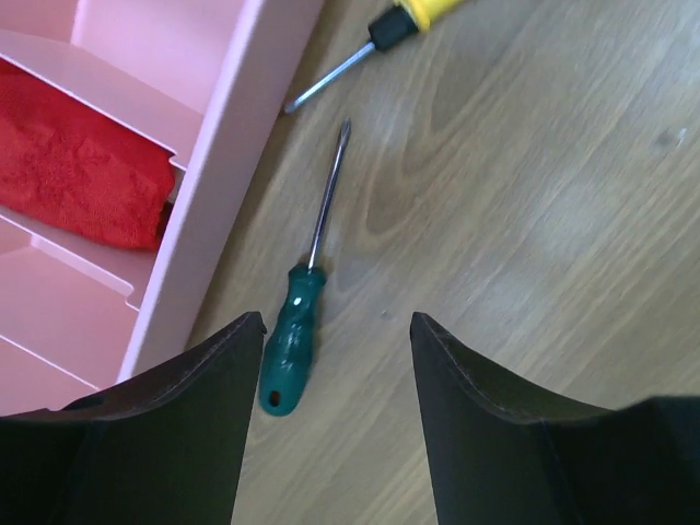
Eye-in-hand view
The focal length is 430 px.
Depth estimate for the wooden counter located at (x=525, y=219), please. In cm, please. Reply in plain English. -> I'd estimate 20.2 cm.
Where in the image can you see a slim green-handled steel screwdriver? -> (x=293, y=350)
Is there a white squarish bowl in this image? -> No.
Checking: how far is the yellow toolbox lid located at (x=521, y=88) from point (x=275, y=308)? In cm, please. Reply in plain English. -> I'd need a view that shows the yellow toolbox lid, and this one doesn't.
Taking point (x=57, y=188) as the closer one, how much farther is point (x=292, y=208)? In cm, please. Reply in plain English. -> Point (x=292, y=208) is 6.2 cm farther back.
